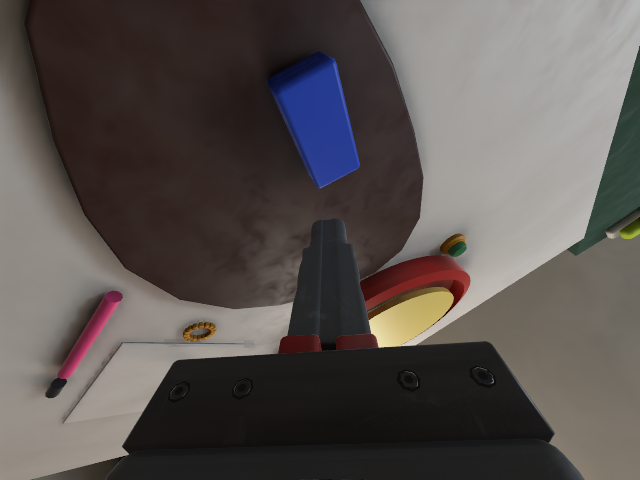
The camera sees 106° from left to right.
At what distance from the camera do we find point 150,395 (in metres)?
0.479

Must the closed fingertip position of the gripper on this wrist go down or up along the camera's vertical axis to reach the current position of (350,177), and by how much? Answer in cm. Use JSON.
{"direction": "up", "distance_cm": 6.1}

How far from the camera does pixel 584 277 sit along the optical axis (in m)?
1.670

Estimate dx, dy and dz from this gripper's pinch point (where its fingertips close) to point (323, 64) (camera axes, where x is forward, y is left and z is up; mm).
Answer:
(-13, 4, 106)

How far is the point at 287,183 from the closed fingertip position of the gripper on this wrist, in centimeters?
9.6

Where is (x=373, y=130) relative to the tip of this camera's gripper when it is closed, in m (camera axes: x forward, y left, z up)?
(0.065, -0.045, 0.099)

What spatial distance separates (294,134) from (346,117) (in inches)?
1.64

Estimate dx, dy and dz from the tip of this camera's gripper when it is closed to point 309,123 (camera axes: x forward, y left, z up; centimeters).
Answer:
(0.8, 1.4, 7.8)

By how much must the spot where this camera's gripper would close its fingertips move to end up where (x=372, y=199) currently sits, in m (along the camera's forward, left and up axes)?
(0.132, -0.059, 0.044)

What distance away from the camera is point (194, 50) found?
0.150 metres

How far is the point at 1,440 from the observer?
0.408 meters

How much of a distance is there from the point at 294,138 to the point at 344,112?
0.137 feet

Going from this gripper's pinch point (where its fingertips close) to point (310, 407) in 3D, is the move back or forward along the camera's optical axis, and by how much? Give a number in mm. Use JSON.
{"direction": "back", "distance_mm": 118}

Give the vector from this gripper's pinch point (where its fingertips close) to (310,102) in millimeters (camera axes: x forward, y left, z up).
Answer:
(-2, 13, 88)

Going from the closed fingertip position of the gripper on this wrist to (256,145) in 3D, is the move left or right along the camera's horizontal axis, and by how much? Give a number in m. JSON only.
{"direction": "left", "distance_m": 0.060}

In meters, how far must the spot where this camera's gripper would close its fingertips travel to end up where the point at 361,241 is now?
0.193

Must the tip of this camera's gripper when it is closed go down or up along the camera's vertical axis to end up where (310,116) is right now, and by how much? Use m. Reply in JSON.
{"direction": "up", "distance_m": 0.082}

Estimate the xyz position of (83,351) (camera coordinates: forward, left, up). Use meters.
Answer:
(0.302, 0.296, -0.139)

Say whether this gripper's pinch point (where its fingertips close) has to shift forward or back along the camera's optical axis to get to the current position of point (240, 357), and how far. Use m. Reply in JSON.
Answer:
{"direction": "back", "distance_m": 0.106}

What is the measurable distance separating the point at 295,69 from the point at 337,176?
0.283 ft
